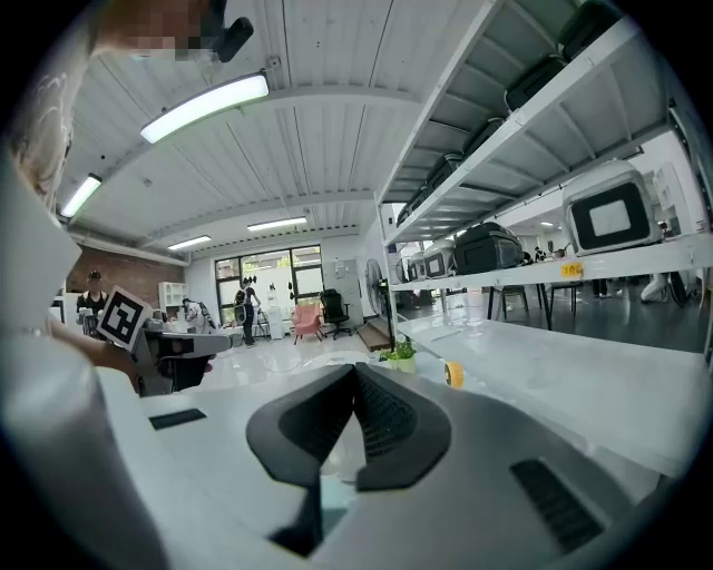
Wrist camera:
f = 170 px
What depth would a depth sensor at the camera report for point (x=330, y=242) in m? Digits only.

4.63

Guess how far point (x=234, y=168) is from the lens. [m] Digits only.

1.80

So how far is point (x=286, y=342) from point (x=354, y=210) in m? Digits only.

3.60

Report the depth value at point (x=363, y=233). [m] Digits only.

4.74

Quick one: depth of point (x=354, y=210) in m? Digits only.

3.87

camera to point (x=441, y=224) distance pls
[m] Digits only.

1.18

Give the depth of point (x=398, y=146) relative to the camera. [m] Digits only.

1.92

